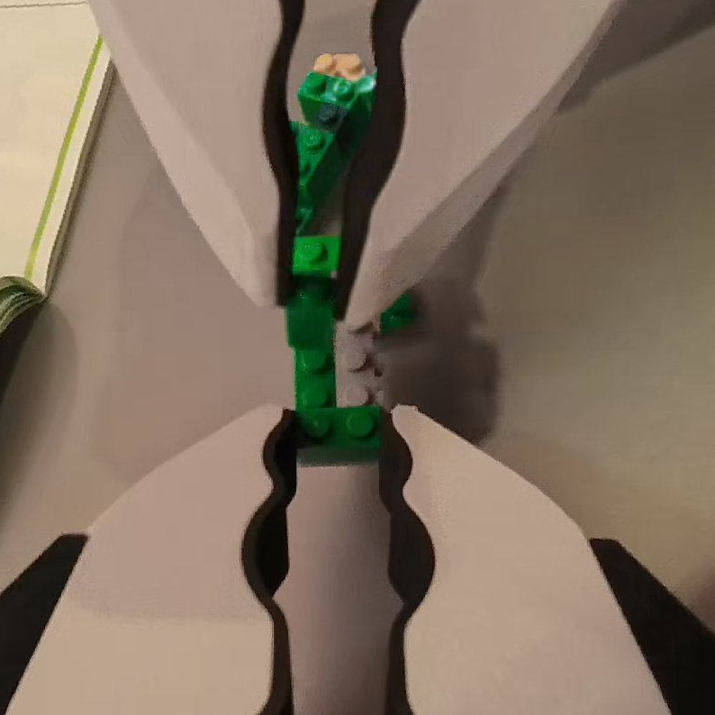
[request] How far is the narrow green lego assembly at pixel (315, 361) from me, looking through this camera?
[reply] 13.0 centimeters
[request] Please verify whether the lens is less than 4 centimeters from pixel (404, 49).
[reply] Nope
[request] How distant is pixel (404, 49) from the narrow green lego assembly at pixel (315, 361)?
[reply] 5.4 centimeters
